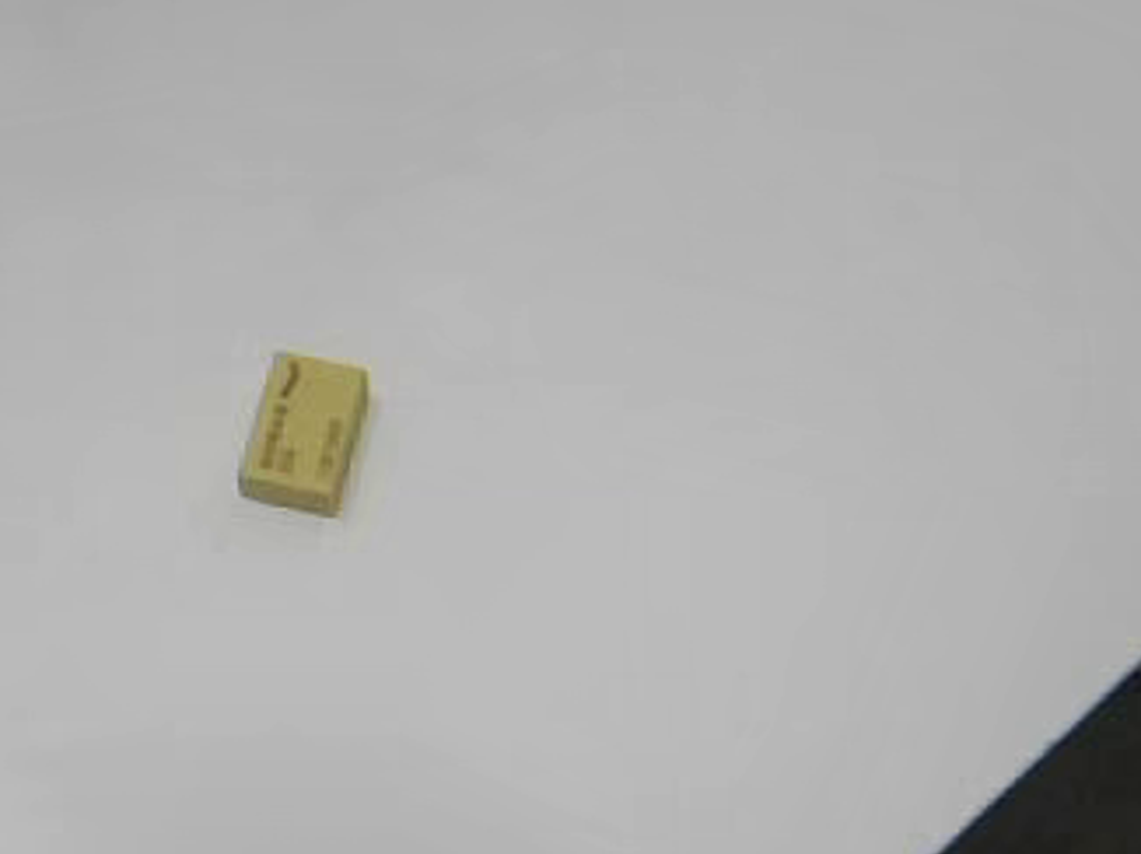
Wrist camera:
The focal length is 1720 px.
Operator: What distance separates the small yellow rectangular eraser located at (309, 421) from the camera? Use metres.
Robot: Roughly 0.363 metres from the viewpoint.
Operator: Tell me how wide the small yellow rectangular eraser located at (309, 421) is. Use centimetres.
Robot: It measures about 2.2 centimetres.
